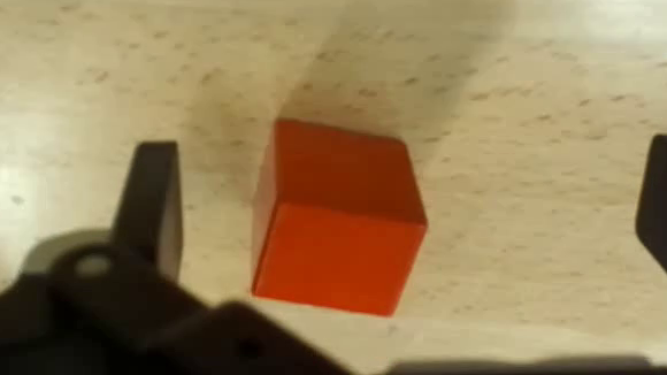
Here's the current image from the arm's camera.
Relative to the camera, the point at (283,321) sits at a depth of 93 millimeters.
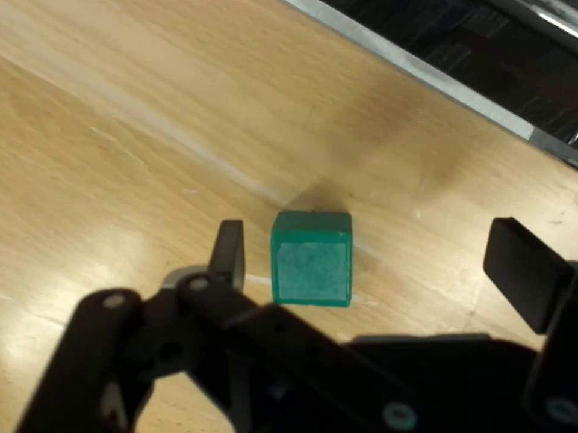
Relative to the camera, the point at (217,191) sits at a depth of 196 millimeters.
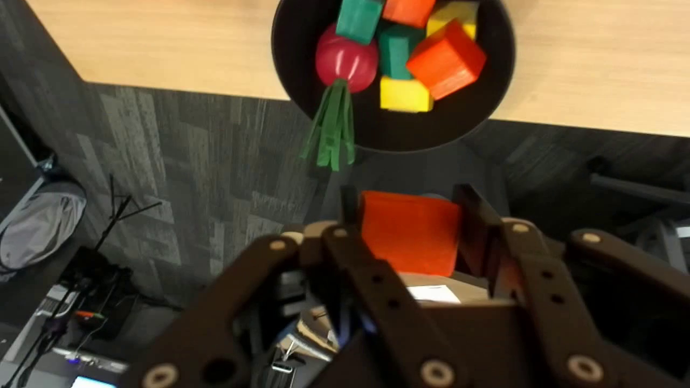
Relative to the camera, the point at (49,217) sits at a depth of 2293 millimeters.
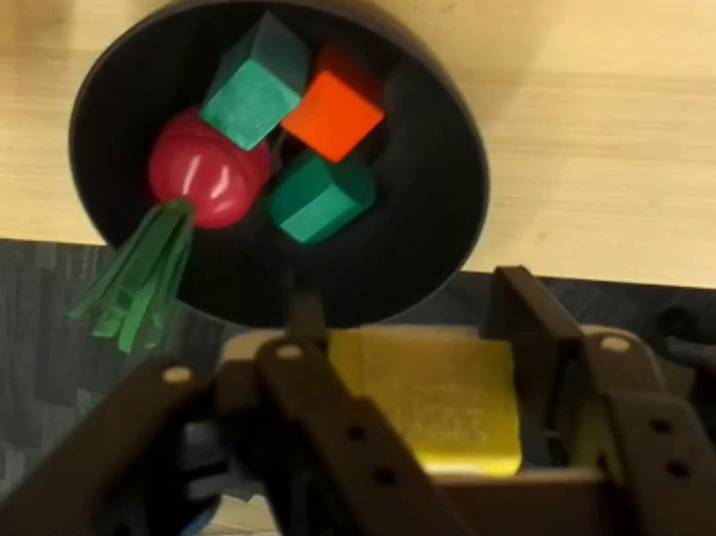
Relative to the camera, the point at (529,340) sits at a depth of 146 millimeters.
